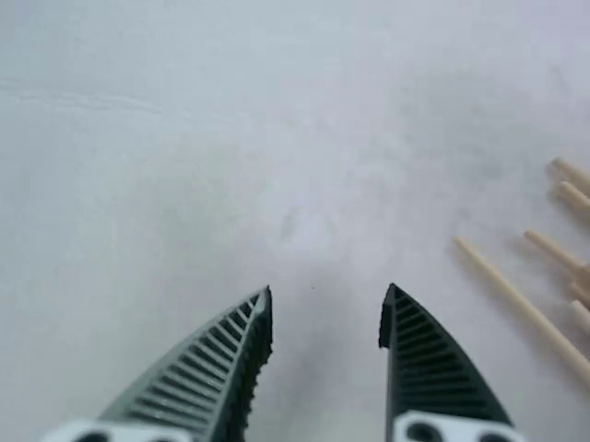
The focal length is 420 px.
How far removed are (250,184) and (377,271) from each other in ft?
0.211

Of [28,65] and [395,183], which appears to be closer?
[395,183]

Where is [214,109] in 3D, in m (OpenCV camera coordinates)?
(-0.033, -0.050, 0.197)

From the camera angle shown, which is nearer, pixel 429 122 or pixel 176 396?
pixel 176 396

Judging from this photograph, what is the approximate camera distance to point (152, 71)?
0.699 feet

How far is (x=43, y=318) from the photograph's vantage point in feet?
0.585

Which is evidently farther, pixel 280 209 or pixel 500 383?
pixel 280 209

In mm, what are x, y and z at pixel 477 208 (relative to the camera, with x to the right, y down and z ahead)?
(71, -3, 156)

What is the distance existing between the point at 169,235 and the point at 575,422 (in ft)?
0.518

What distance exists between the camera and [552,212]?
0.150 m

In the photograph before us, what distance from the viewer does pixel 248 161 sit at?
18.3 cm

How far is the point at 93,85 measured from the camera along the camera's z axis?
0.716 ft

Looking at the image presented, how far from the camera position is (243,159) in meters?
0.184

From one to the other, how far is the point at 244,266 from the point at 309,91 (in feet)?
0.275

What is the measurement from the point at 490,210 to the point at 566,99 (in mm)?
55

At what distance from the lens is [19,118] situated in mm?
221

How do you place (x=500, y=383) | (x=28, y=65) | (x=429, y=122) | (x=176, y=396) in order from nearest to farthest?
(x=176, y=396) < (x=500, y=383) < (x=429, y=122) < (x=28, y=65)

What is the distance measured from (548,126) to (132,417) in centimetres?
16.9

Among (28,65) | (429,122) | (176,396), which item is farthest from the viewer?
(28,65)

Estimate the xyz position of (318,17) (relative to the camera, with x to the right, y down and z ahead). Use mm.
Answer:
(16, -95, 202)

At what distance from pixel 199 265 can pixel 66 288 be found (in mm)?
60

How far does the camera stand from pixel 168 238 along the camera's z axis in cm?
17.9

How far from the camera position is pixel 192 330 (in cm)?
16.3
